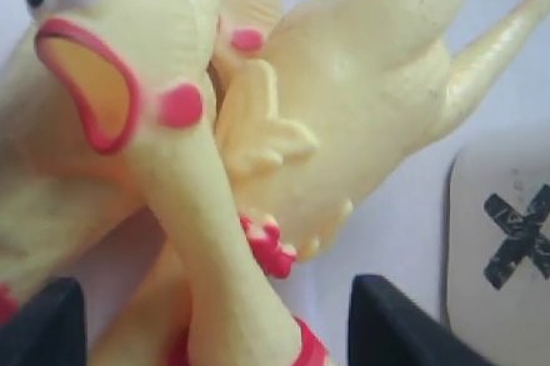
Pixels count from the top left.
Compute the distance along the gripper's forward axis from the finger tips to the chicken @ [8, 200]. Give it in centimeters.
Something like 5.8 centimeters.
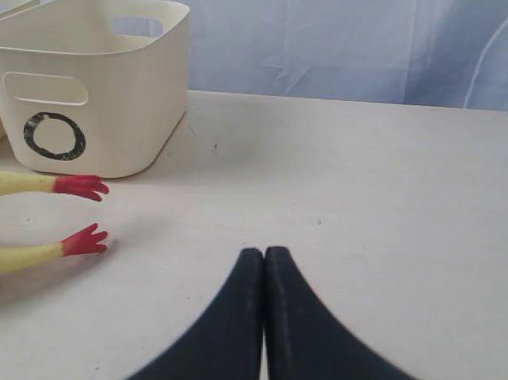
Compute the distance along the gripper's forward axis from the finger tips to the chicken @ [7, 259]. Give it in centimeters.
Something like 17.7 centimeters.
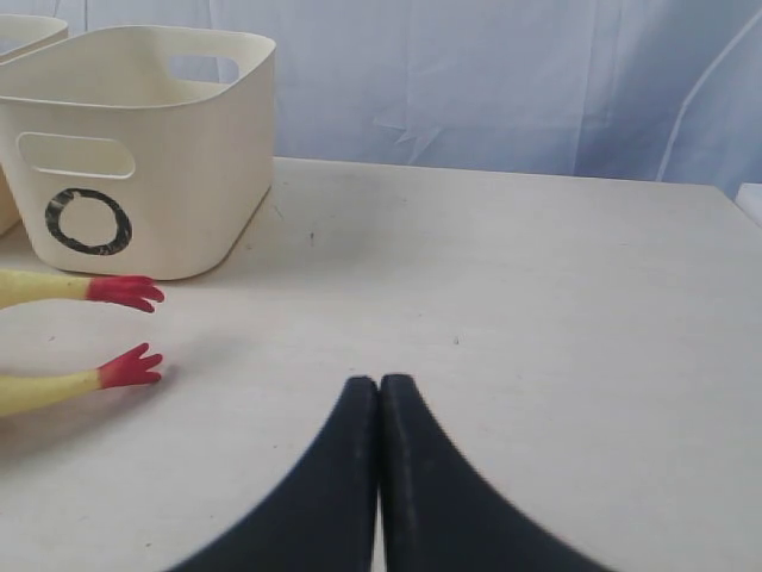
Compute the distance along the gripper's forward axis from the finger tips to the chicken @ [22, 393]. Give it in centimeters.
Something like 17.7 centimeters.
